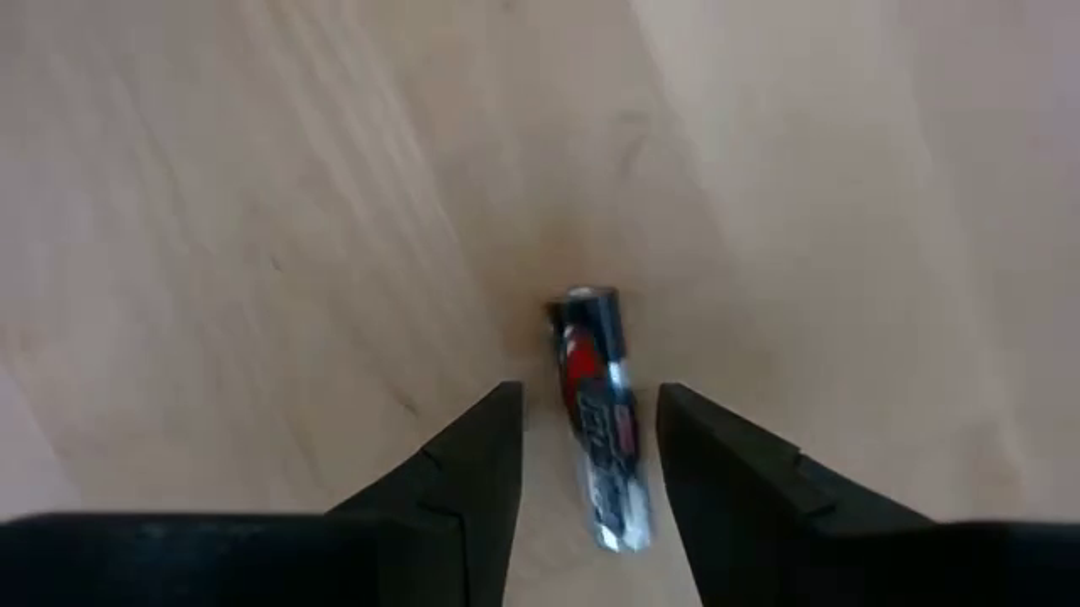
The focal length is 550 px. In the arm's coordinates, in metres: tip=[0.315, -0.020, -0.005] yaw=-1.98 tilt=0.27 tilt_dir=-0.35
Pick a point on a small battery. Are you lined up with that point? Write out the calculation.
Small battery: pixel (583, 312)
Where the gripper would land: (596, 398)
Error right in the picture ≈ -0.003 m
Error up in the picture ≈ 0.017 m
Picture right, in the arm's axes = (cos(yaw), sin(yaw)) = (cos(-1.98), sin(-1.98)) = (-0.398, -0.917)
Picture up, in the arm's axes = (-sin(yaw), cos(yaw)) = (0.917, -0.398)
Move = error right × picture right + error up × picture up = -0.003 × (-0.398, -0.917) + 0.017 × (0.917, -0.398) = (0.017, -0.004) m
Target = tip + move = (0.315, -0.020) + (0.017, -0.004) = (0.332, -0.024) m
Distance to move = √(0.017² + (-0.004)²) = 0.017 m
Lined up (within 0.02 m)? 0.017 < 0.02, so yes
